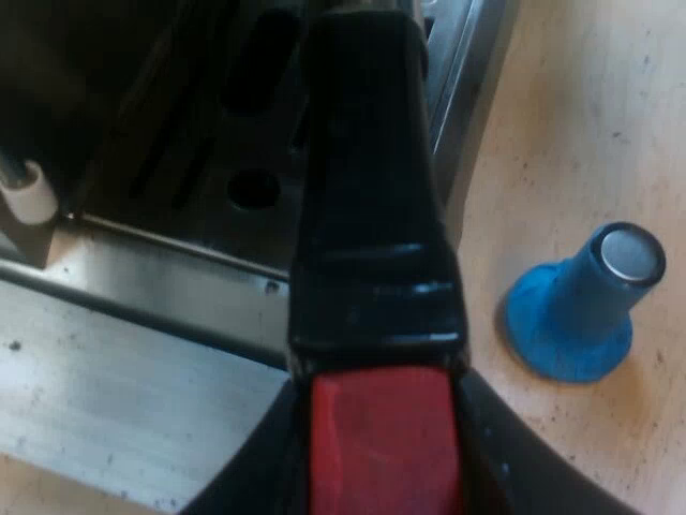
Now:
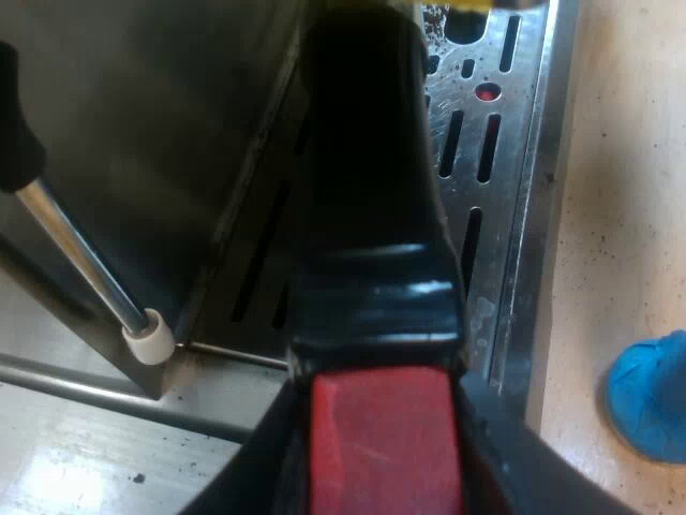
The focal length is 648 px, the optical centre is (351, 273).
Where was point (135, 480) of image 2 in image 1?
[11, 347]
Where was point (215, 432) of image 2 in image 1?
[101, 308]
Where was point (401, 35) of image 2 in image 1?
moved
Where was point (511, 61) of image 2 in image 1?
out of view
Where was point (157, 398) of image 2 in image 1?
[41, 268]
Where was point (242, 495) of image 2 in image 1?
on the gripper
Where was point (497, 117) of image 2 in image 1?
[432, 21]
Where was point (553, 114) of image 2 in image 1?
[488, 25]
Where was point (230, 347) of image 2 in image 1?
[124, 222]
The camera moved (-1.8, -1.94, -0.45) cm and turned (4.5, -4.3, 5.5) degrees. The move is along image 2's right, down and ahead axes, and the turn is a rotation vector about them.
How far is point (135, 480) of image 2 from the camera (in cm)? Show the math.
In image 1: (11, 347)
Lens distortion: small
Without the rotation = (11, 347) rotated by (-4.5, 4.3, -5.5) degrees = (77, 425)
Parallax in x = 77 − 135 = -58 px
Pixels from centre = 77 − 351 = -274 px
Depth = (focal length × move right − pixels from centre × move ahead) / parallax = (648 × (-1.8) − (-274) × (-0.45)) / (-58) = (-1166.4 − 123.3) / (-58) = -1289.7 / (-58) = 22.2 cm
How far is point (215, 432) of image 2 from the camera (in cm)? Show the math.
In image 1: (101, 308)
Lens distortion: small
Without the rotation = (101, 308) rotated by (-4.5, 4.3, -5.5) degrees = (160, 379)
Parallax in x = 160 − 215 = -55 px
Pixels from centre = 160 − 351 = -191 px
Depth = (focal length × move right − pixels from centre × move ahead) / parallax = (648 × (-1.8) − (-191) × (-0.45)) / (-55) = (-1166.4 − 85.95) / (-55) = -1252.35 / (-55) = 22.8 cm
